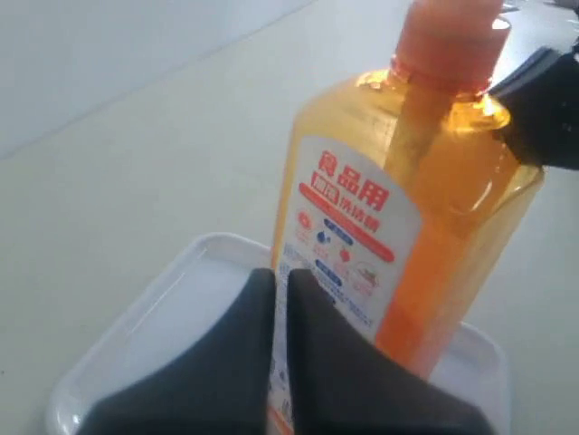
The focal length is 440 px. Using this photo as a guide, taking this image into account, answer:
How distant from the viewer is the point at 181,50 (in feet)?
2.123

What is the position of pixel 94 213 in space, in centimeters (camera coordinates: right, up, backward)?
(-17.2, -1.4, -39.9)

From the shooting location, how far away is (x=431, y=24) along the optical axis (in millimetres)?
146

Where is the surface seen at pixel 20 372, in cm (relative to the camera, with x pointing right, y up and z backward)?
(-16.7, -10.9, -28.1)

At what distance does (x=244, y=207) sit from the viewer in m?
0.422

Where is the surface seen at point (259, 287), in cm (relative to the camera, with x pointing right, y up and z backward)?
(-0.7, -2.3, -11.3)

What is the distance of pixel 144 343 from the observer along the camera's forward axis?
0.305 metres

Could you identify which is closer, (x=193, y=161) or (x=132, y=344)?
(x=132, y=344)

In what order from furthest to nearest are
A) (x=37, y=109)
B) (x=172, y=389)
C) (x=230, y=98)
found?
(x=230, y=98) > (x=37, y=109) > (x=172, y=389)

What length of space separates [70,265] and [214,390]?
0.326m

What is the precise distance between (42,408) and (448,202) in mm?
261

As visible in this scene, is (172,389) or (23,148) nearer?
(172,389)

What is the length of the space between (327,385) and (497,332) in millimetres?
322

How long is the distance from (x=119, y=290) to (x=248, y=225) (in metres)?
0.121

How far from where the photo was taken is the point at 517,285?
1.260 feet

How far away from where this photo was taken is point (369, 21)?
0.928 meters

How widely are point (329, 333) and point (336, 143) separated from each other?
9.0cm

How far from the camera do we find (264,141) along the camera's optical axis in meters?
0.515

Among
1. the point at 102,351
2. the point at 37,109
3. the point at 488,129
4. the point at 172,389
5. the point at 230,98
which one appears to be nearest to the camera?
the point at 172,389

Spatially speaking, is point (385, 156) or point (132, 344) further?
point (132, 344)

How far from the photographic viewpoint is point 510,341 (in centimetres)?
33.8

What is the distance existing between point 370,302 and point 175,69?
0.554 metres

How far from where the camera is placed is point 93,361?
0.957 feet
